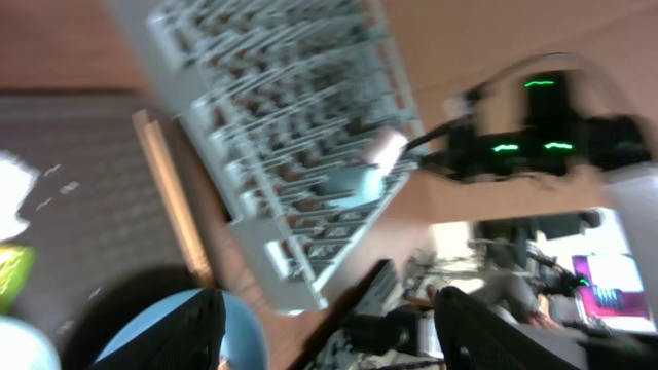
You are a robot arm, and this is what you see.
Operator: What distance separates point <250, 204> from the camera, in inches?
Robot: Its depth is about 16.2 inches.
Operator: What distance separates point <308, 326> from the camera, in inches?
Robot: Its depth is about 21.3 inches.
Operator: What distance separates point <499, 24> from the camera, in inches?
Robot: Its depth is about 30.3 inches.
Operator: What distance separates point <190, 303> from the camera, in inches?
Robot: Its depth is about 3.1 inches.
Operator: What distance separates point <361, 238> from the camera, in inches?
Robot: Its depth is about 27.5 inches.
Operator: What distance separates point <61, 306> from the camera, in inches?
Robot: Its depth is about 11.8 inches.
